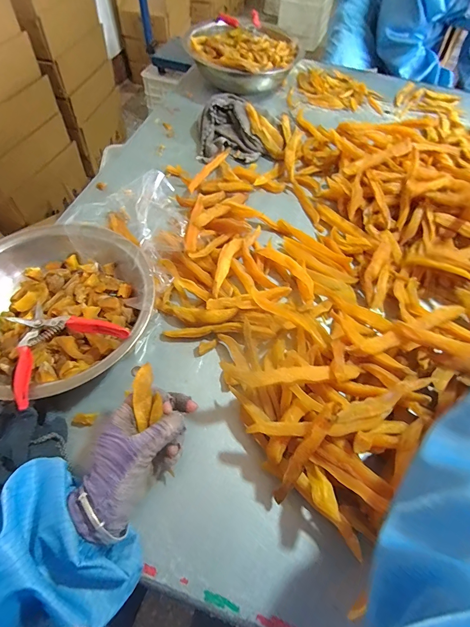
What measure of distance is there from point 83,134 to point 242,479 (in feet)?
5.728

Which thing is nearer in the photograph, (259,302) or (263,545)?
(263,545)

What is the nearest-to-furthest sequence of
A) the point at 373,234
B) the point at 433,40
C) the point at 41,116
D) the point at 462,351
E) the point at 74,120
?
the point at 462,351, the point at 373,234, the point at 433,40, the point at 41,116, the point at 74,120

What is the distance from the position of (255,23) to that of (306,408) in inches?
38.50

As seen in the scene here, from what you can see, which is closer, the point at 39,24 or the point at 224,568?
the point at 224,568

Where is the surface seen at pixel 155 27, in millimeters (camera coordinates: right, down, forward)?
(-505, -1825, 2095)

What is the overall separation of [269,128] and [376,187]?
0.286 meters

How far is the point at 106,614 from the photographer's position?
0.300m

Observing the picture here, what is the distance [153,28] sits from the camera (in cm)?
210.4

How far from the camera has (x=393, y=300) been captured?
0.509m

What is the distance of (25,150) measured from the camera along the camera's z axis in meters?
1.327

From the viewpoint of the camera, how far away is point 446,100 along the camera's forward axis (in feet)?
2.774

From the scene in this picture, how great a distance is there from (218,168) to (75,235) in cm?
32.9

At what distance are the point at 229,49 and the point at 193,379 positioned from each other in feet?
2.735

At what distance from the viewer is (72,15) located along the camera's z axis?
55.56 inches

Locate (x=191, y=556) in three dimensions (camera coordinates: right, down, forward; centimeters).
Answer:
(-4.6, 25.4, 34.3)

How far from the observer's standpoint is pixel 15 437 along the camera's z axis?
36.0cm

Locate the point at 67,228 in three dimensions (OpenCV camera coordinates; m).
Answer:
(-0.250, -0.127, 0.490)

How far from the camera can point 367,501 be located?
1.060 ft

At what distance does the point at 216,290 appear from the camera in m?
0.482

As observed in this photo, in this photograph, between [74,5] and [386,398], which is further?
[74,5]

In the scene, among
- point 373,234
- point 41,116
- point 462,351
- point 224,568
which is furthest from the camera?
point 41,116

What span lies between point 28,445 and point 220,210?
43.3 cm
